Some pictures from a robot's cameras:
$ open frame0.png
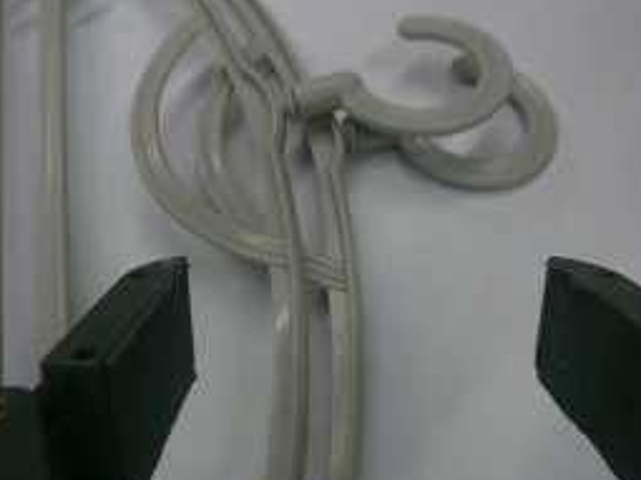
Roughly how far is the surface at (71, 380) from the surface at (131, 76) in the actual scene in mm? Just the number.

189

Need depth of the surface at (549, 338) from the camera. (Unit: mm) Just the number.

98

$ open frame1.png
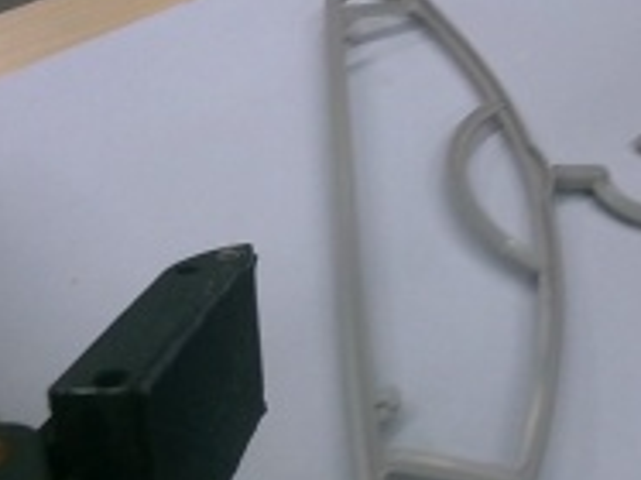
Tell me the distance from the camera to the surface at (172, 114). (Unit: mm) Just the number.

409

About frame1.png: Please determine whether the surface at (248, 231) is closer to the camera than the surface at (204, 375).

no

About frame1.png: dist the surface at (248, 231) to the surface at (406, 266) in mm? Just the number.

74

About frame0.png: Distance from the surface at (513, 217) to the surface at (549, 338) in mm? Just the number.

96

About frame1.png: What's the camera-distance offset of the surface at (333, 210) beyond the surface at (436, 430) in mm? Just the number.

79

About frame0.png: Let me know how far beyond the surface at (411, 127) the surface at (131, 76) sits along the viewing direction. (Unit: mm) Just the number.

48

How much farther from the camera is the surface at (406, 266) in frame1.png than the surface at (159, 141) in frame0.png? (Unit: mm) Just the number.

133

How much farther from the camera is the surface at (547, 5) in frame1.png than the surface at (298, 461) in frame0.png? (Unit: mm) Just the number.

322

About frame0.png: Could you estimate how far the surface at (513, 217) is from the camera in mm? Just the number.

187

